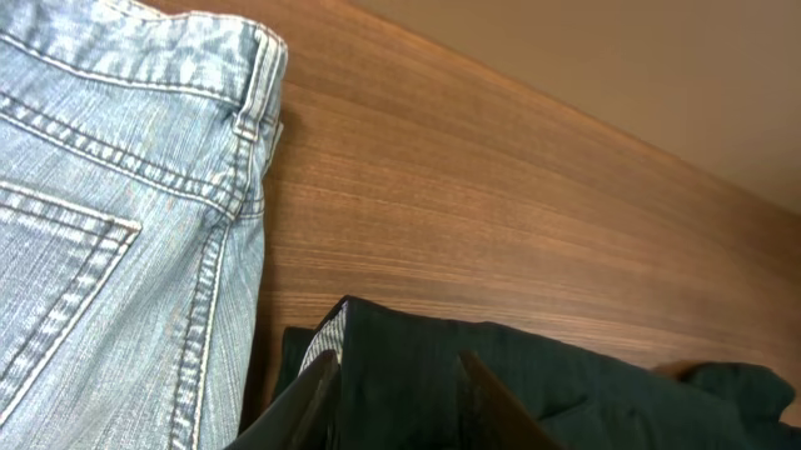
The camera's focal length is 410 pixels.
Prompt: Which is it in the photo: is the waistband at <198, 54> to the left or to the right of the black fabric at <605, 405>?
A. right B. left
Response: B. left

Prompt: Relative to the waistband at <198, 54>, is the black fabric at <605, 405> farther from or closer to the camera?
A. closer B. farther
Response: B. farther

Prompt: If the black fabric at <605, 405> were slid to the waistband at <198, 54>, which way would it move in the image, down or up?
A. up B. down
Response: A. up

